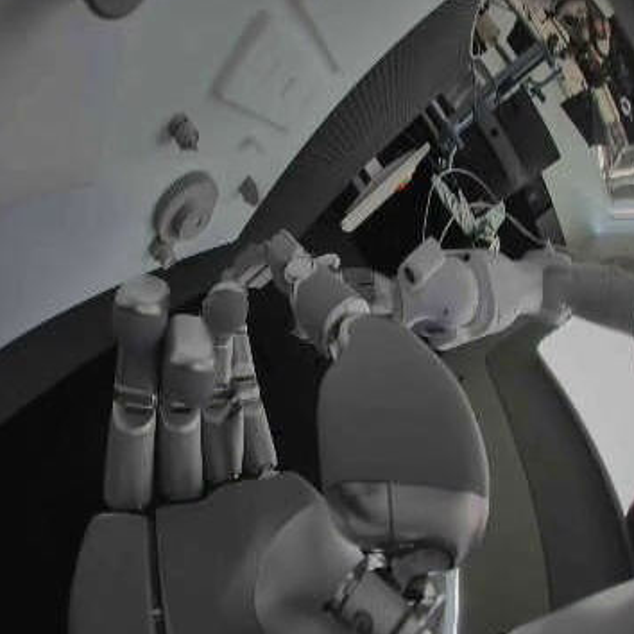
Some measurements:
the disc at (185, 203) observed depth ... 16 cm
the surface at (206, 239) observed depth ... 27 cm
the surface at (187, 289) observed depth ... 35 cm
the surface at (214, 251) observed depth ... 33 cm
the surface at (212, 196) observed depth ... 18 cm
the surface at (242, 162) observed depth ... 21 cm
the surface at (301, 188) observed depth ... 41 cm
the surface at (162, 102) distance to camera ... 9 cm
